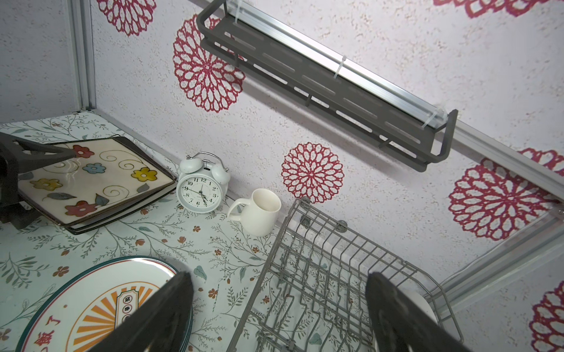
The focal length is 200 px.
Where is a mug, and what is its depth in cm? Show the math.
Location: (257, 218)
Opposite edges: (240, 198), (275, 222)
Span in pixels = √((275 − 240)² + (222 − 198)²) = 42 px
True span ≈ 10.4 cm
Depth = focal length × true span ÷ span in pixels = 200 × 10.4 ÷ 42 = 49.5 cm
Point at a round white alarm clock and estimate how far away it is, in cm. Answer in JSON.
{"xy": [204, 176], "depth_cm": 43.5}
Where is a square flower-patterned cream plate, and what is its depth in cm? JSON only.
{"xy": [77, 187], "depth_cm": 36.7}
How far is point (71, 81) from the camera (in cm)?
59.9
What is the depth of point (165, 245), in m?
0.405
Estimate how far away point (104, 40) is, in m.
0.560
